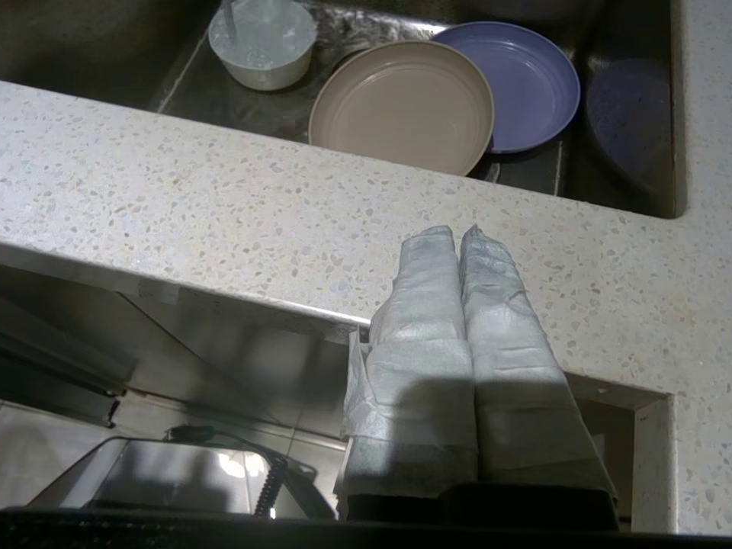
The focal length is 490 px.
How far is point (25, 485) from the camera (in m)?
0.93
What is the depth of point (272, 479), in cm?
71.6
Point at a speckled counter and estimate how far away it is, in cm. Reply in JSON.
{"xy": [146, 206], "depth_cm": 25.4}
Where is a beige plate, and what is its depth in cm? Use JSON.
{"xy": [401, 104], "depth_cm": 51.7}
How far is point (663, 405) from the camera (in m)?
0.23
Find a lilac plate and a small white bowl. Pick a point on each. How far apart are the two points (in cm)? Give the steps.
Lilac plate: at (534, 85), depth ≈ 55.5 cm
Small white bowl: at (264, 41), depth ≈ 54.9 cm
Offset across the image ≈ 30.9 cm
Depth offset = 55.5 - 54.9 = 0.6 cm
Distance = √(offset across the image² + depth offset²) = √(30.9² + 0.6²) = 30.9 cm
